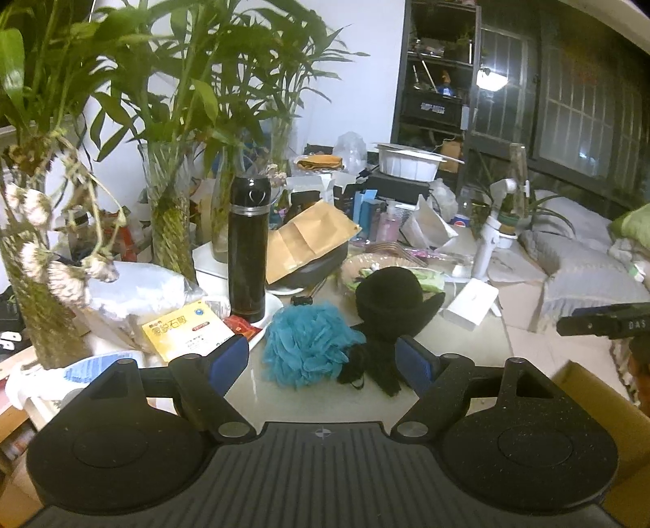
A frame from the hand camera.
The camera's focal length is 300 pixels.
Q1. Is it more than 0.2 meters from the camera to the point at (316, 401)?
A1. yep

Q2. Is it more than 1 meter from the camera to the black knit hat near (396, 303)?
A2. nope

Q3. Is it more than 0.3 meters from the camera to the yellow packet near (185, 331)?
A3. yep

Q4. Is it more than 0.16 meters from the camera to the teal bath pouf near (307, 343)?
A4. yep

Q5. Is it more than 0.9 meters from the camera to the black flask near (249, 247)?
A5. nope

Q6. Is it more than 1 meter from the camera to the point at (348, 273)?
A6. nope

